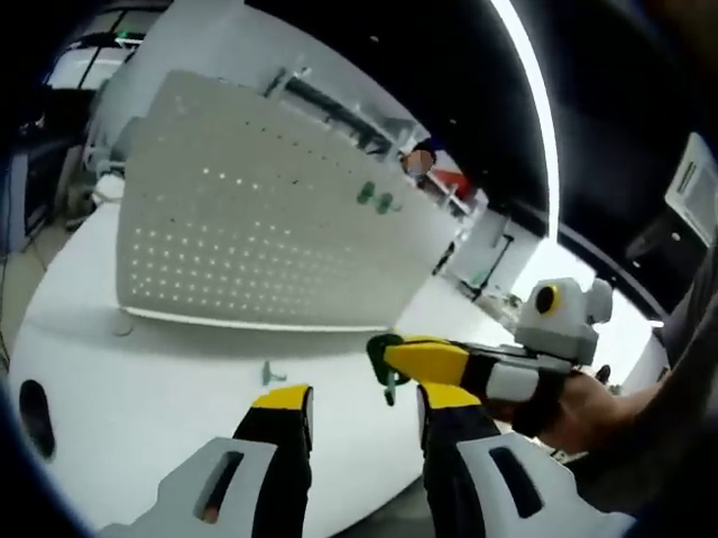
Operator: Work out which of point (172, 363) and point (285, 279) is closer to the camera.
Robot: Point (172, 363).
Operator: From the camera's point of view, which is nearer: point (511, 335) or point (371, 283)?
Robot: Point (371, 283).
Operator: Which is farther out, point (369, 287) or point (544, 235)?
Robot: Point (544, 235).
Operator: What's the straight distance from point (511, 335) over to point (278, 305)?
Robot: 184 cm.
